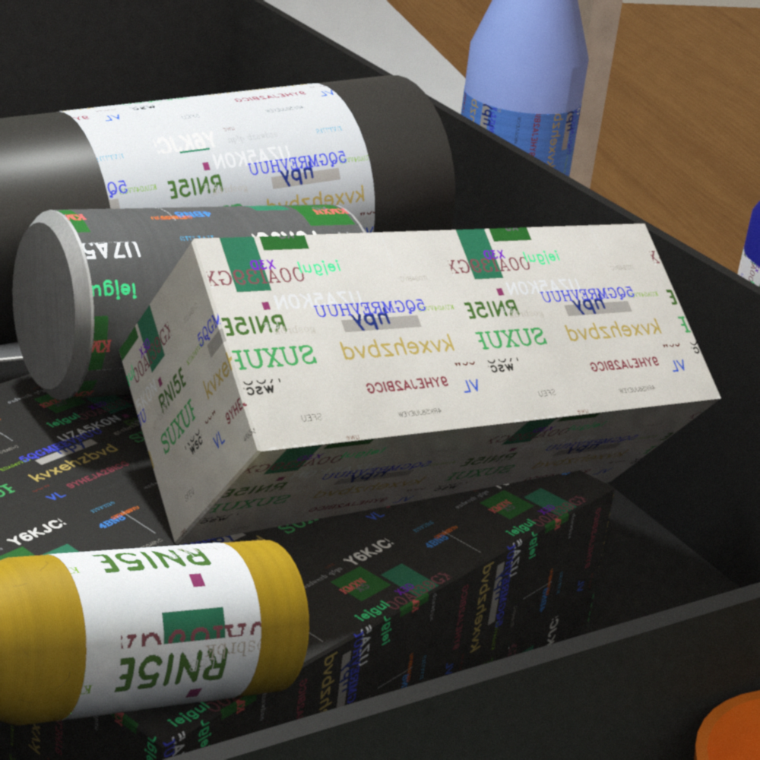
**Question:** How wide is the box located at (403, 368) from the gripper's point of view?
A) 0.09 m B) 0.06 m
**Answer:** A) 0.09 m

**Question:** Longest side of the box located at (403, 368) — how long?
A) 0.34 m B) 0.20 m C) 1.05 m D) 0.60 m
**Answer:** B) 0.20 m

